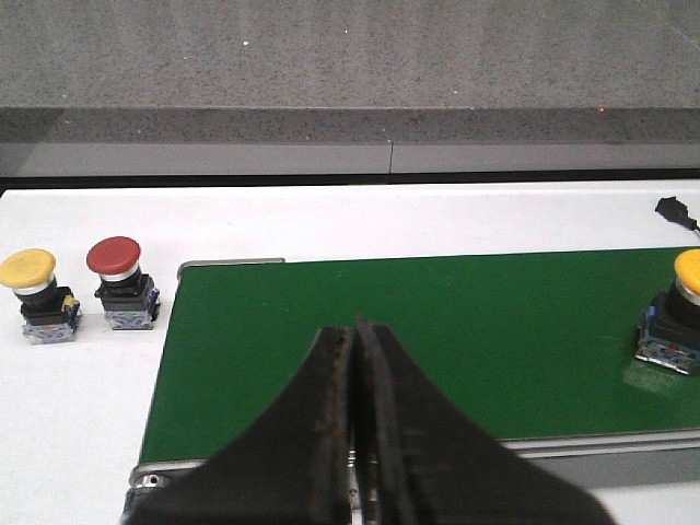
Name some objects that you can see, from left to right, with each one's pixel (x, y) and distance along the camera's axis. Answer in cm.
1. green board: [524, 345]; 35.5 cm
2. black cable: [673, 210]; 55.3 cm

